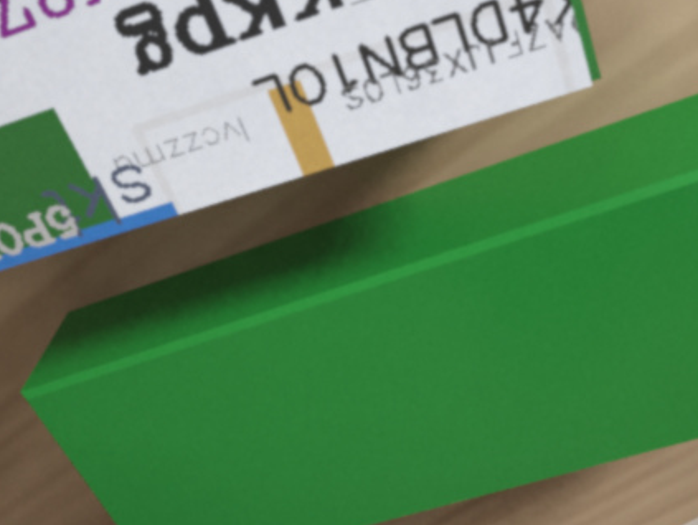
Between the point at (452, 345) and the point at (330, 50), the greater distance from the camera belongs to the point at (452, 345).
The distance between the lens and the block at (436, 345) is 10.6 centimeters.
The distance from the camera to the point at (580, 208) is 9.7 centimeters.
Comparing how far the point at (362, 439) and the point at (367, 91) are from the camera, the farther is the point at (362, 439).
